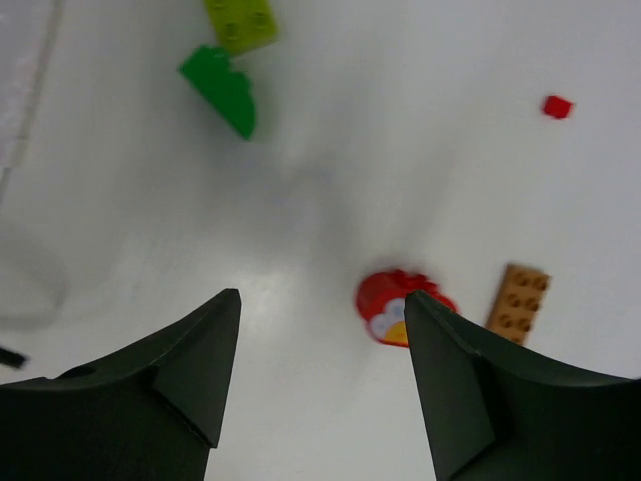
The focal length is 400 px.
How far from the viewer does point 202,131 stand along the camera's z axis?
22.8 centimetres

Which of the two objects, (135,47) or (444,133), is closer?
(135,47)

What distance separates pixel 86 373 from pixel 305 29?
0.691ft

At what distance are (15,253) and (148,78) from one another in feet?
0.423

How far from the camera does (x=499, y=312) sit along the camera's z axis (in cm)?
27.8

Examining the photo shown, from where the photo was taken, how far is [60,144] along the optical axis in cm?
21.9

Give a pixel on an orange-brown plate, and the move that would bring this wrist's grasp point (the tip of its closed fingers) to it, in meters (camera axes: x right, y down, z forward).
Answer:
(519,299), offset (0.138, 0.016, 0.127)

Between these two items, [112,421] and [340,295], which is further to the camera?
[340,295]

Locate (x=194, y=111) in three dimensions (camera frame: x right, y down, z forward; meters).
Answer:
(-0.076, -0.077, 0.225)

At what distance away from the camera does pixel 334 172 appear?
244mm

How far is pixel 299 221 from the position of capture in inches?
9.77

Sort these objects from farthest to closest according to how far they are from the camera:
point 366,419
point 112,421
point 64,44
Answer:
point 366,419, point 64,44, point 112,421

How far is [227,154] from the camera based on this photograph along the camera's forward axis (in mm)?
233

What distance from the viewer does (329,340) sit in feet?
0.885

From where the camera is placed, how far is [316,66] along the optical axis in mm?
228

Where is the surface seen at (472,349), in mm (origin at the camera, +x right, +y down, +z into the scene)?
(33, 24, 90)

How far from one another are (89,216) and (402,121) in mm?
196

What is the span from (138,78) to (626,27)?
30.0 cm
